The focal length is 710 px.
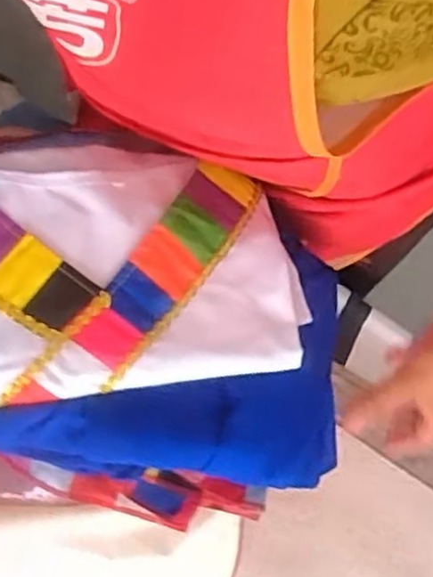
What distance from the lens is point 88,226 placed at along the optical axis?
50.0cm

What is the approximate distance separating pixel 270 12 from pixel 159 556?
0.466 m

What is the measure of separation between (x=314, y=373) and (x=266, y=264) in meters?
0.091

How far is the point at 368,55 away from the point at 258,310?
0.301 m

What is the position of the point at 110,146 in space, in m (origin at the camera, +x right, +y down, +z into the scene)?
(-0.083, -0.111, 0.541)

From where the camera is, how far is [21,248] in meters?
0.493

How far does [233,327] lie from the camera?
0.508 meters

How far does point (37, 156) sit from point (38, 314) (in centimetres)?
12.3

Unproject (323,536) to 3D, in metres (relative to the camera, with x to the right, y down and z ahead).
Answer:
(0.097, 0.230, 0.704)

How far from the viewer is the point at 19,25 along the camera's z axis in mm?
1288

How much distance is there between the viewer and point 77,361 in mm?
475

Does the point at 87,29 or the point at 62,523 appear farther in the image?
the point at 62,523

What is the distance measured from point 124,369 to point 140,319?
0.116 feet

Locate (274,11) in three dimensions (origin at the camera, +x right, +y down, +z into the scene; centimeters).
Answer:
(1.8, -8.9, 22.5)

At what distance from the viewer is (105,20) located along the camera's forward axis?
0.869 ft

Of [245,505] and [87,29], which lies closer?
[87,29]

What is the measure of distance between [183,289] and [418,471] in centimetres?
37.2

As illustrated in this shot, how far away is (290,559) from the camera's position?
700mm

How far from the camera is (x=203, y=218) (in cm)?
51.8

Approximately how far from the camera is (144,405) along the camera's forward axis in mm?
491
